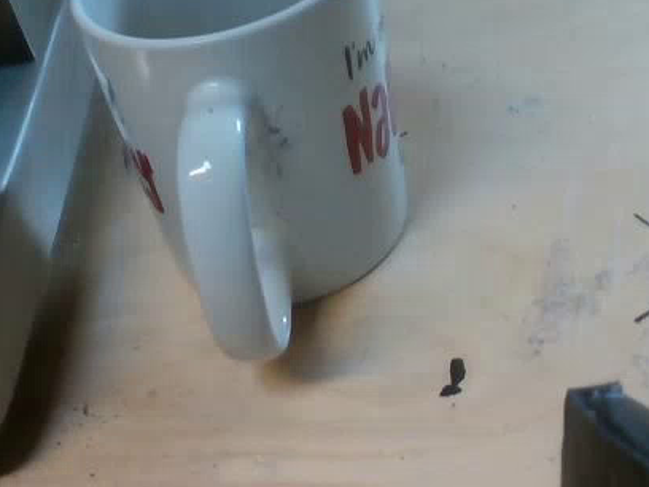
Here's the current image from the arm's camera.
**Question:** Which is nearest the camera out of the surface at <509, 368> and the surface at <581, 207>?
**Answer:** the surface at <509, 368>

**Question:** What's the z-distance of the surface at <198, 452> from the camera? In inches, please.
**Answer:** 10.3 inches

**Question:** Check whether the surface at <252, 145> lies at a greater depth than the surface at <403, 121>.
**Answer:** no

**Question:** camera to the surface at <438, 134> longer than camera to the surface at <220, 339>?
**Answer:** yes

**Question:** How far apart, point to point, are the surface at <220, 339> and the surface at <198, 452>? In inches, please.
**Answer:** 1.6 inches

